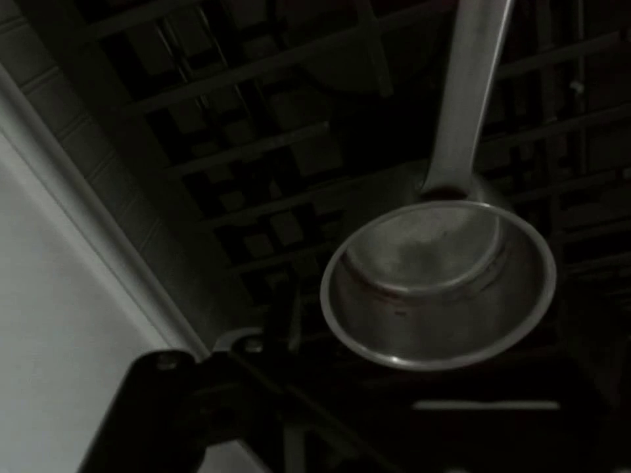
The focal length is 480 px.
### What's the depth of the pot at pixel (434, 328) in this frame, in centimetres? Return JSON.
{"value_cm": 38.5}

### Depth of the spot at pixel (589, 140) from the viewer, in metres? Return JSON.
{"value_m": 0.356}

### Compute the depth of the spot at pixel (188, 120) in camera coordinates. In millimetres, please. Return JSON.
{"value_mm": 385}

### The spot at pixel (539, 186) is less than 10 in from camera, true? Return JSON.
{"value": false}

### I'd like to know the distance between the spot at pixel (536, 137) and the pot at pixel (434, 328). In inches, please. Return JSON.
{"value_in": 6.5}

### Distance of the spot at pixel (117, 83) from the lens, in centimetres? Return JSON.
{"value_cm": 37.2}

